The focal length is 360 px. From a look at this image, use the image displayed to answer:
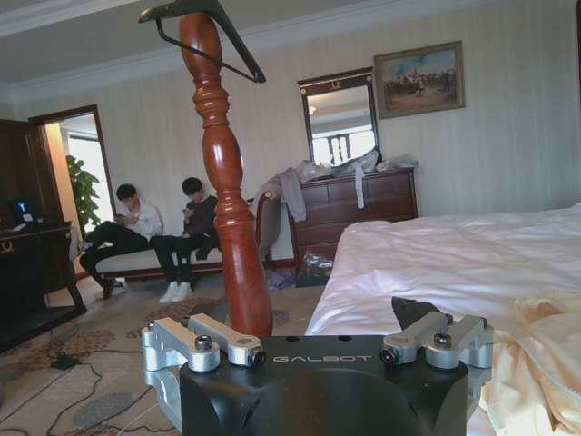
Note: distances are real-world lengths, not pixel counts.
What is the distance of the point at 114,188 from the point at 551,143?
4.635 meters

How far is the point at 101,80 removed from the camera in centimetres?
408.9

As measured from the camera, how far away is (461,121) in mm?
3445

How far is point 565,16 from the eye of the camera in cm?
317.7

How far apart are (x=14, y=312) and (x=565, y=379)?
334.9 centimetres

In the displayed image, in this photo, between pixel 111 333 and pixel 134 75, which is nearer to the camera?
pixel 111 333

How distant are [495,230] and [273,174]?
2.789 meters

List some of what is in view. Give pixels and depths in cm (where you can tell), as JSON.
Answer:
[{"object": "wooden coat stand", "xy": [226, 237], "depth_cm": 75.0}, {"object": "black clothes hanger", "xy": [217, 32]}]

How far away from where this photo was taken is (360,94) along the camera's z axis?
3546 mm

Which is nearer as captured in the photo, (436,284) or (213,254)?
(436,284)

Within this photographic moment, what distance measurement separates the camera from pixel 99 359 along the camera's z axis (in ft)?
7.030

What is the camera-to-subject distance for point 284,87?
371.0 cm

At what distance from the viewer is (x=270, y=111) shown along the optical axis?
12.363ft

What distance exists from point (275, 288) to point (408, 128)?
203.2 cm

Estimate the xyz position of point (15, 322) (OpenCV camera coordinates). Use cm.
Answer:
(-207.7, 74.3, 266.8)

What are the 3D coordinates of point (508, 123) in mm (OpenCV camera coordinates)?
(2058, -943, 3371)

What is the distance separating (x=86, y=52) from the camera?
3.658m
